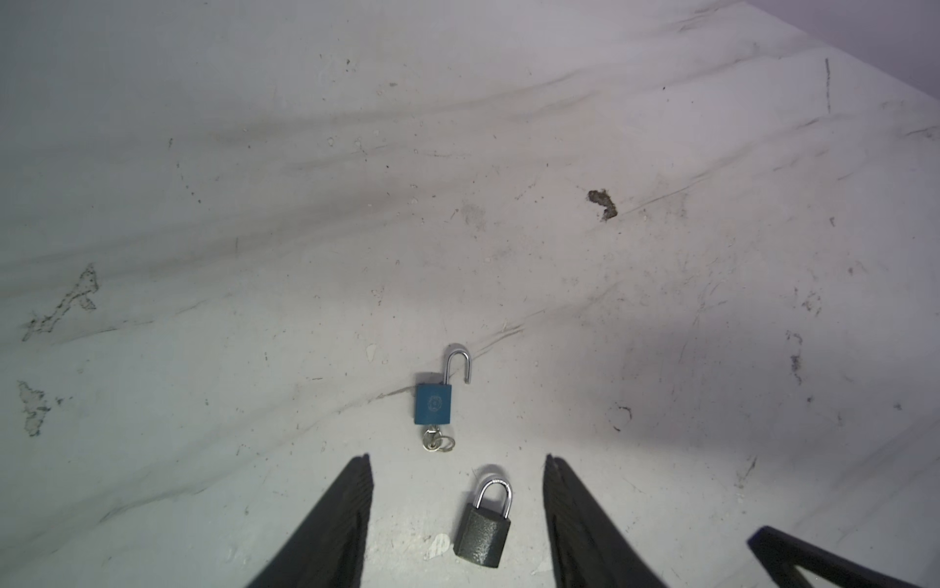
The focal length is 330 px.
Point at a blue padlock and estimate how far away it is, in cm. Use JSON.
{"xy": [434, 402], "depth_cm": 22.3}
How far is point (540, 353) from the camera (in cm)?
25.8
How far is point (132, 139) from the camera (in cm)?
20.6
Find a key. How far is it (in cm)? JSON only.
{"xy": [434, 441], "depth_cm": 22.7}
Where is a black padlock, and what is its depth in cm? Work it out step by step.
Pixel: (482, 529)
Edge pixels: (467, 514), (509, 528)
Size in the image = √((509 - 467)² + (528 - 514)²) = 44 px
Physical size ≈ 3.1 cm
Depth = focal length × physical size / size in the image = 330 × 3.1 / 44 = 23.2 cm
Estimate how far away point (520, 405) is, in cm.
24.9
